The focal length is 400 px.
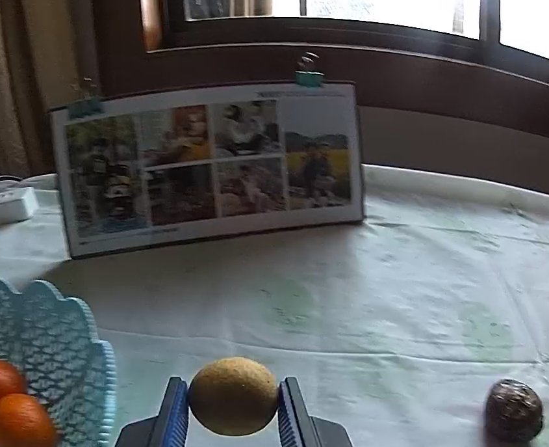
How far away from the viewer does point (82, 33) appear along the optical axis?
69.1 cm

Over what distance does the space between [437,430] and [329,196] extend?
0.25m

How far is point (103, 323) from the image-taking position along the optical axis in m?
0.26

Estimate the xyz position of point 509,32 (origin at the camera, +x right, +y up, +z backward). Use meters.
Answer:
(0.548, 0.461, -0.736)

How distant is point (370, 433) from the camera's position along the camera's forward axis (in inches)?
7.38

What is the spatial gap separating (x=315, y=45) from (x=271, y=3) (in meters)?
0.26

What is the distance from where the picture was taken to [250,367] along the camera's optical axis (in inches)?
4.46

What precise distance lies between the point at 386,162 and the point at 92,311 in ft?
2.06

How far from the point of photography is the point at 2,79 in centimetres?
58.5

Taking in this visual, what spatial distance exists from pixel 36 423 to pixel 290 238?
273mm

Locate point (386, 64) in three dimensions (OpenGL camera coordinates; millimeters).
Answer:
(215, 306, -701)

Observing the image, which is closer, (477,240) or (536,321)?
(536,321)

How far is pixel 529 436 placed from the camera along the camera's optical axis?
16.6cm

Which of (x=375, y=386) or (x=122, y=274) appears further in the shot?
(x=122, y=274)

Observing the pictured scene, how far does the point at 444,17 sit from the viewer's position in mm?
795

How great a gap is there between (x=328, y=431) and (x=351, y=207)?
12.97 inches

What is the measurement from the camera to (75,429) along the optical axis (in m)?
0.16

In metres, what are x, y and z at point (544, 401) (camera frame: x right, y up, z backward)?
(0.182, -0.104, -0.199)

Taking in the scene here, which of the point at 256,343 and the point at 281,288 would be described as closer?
the point at 256,343

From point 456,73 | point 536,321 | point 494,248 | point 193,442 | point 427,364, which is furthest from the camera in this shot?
point 456,73

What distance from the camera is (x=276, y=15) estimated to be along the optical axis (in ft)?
2.83

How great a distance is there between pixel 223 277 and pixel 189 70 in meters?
0.56

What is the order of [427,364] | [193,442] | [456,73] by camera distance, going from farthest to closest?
[456,73], [427,364], [193,442]
